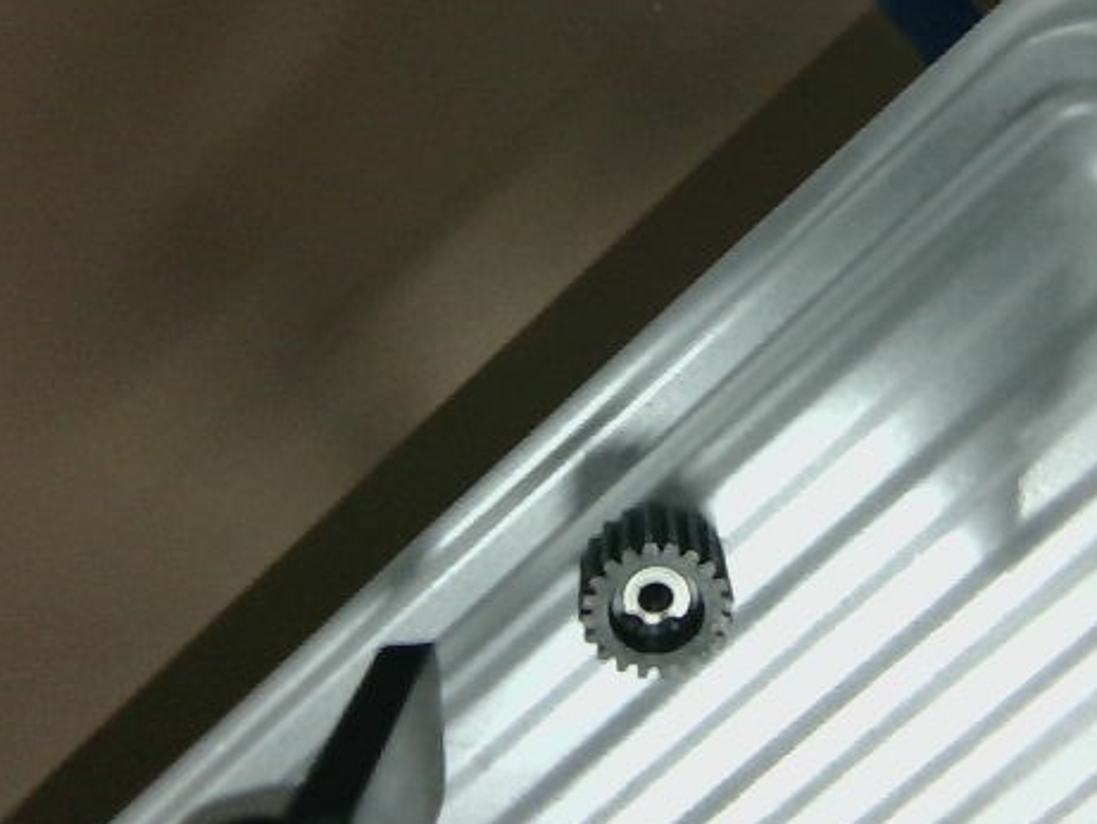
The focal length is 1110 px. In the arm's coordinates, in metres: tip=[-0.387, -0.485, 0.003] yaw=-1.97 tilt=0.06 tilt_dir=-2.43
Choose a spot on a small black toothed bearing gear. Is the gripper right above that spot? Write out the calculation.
Small black toothed bearing gear: at (653, 598)
Where the gripper would land: (763, 641)
Error right in the image ~ -0.016 m
Error up in the image ~ 0.012 m
Image right, in the arm's axes = (cos(yaw), sin(yaw)) = (cos(-1.97), sin(-1.97)) = (-0.389, -0.921)
Image up, in the arm's axes = (-sin(yaw), cos(yaw)) = (0.921, -0.389)
Move = error right * image right + error up * image up = -0.016 * (-0.389, -0.921) + 0.012 * (0.921, -0.389) = (0.017, 0.010) m
New position = tip + move = (-0.387, -0.485) + (0.017, 0.010) = (-0.370, -0.475) m
Distance to move = sqrt(0.017**2 + 0.010**2) = 0.01972 m
Lined up (within 0.02 m)? 0.01972 < 0.02, so yes
